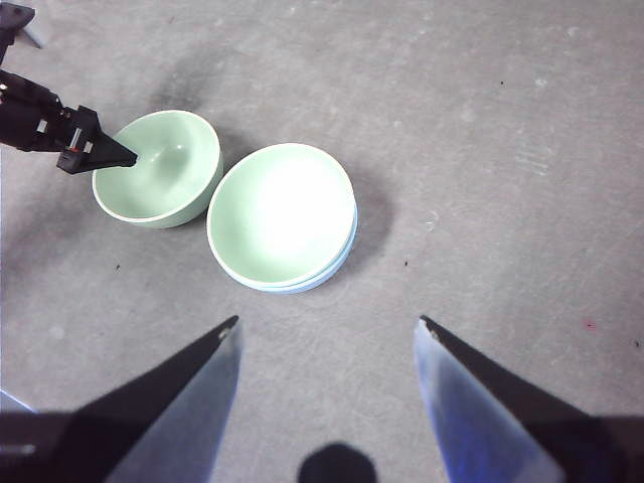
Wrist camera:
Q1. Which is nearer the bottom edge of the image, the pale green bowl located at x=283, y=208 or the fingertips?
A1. The fingertips are nearer the bottom of the image than the pale green bowl located at x=283, y=208.

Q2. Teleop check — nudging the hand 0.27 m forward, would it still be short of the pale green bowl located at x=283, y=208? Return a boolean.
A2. True

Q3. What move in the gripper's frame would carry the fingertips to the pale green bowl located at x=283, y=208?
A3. Move the gripper 1.9 in left, 2.6 in down and 13.3 in forward.

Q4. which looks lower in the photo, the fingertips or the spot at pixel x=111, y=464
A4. In the photo, the spot at pixel x=111, y=464 appears lower than the fingertips.

